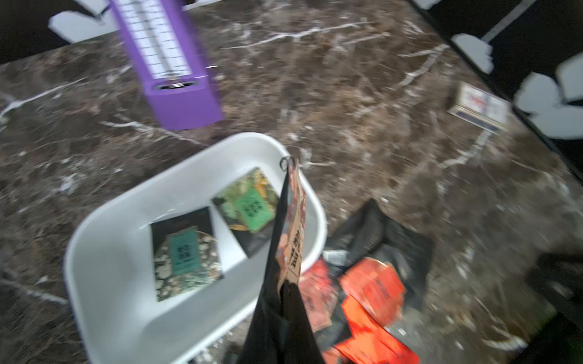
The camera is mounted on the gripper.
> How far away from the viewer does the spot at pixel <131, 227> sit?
25.4 centimetres.
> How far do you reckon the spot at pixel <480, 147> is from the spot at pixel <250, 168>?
39.0 centimetres or so.
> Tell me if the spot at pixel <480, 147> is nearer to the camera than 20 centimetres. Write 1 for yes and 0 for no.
0
